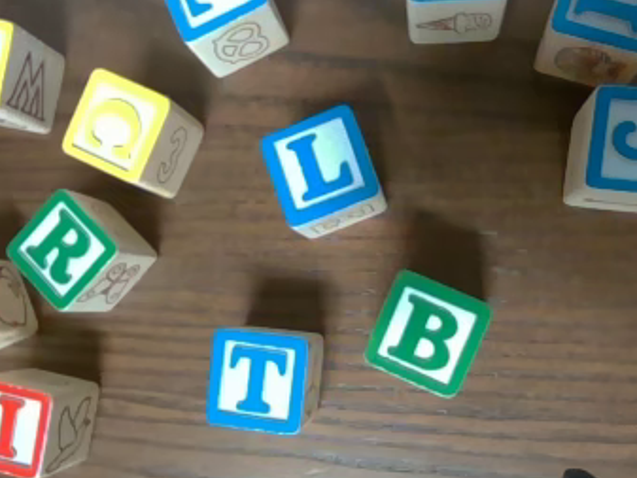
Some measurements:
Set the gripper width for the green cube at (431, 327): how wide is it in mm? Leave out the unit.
30
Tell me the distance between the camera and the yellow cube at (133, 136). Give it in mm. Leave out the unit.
195
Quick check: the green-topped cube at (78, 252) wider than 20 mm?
Yes
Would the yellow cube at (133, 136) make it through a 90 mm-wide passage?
Yes
